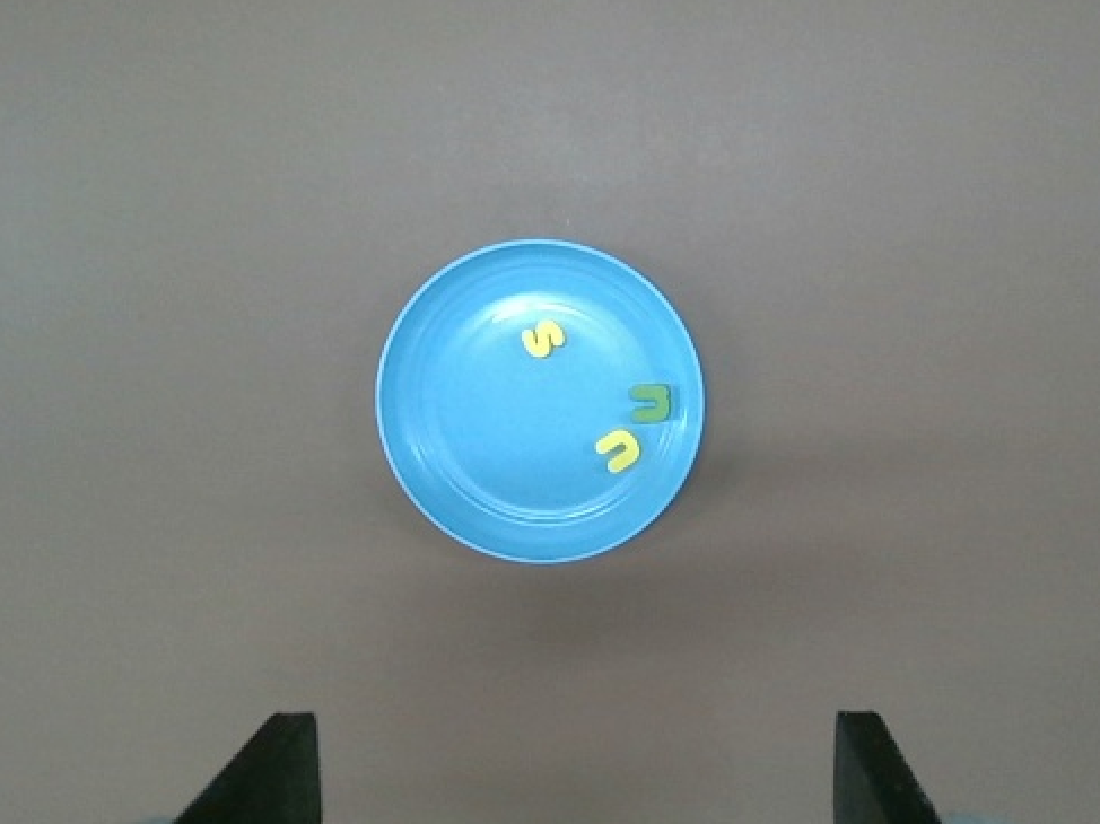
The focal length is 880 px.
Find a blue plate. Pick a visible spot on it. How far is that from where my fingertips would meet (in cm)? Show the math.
Where the fingertips would meet: at (580, 731), depth ~ 16.4 cm
Blue plate: at (540, 378), depth ~ 54.3 cm
Ahead = object depth - fingertip depth = 54.3 - 16.4 = 37.9 cm
Right of the fingertips ~ -4.8 cm
Down from the fingertips ~ -7.6 cm
Straight-line distance = sqrt(ahead**2 + right**2 + down**2) = sqrt(37.9**2 + (-4.8)**2 + (-7.6)**2) = 39.0 cm
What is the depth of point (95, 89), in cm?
52.6
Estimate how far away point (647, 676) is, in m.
0.575
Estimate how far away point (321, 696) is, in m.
0.577
